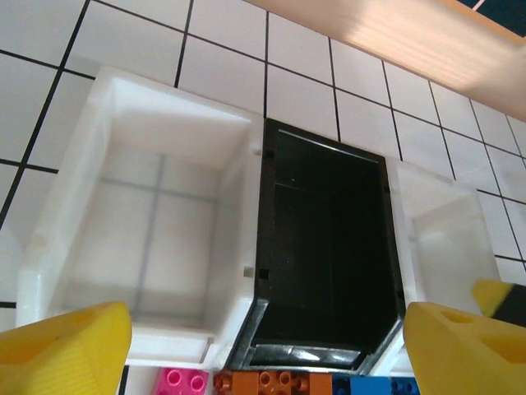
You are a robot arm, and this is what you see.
Prompt: How far does the arm still need to advance before the fingertips are even with the black bin seen at (327, 310)?
Response: 0.151 metres from the fingertips.

Prompt: How far does the arm still need to advance before the fingertips are even with the orange-brown lego seen at (265, 382)?
Response: 0.081 metres from the fingertips.

Prompt: How far does the arm still need to advance before the fingertips are even with the pink lego seen at (174, 380)?
Response: 0.067 metres from the fingertips.

Prompt: Shift the hand to face the pink lego seen at (174, 380): how much over and up or down?
Response: 0.059 metres left and 0.128 metres down, roughly.

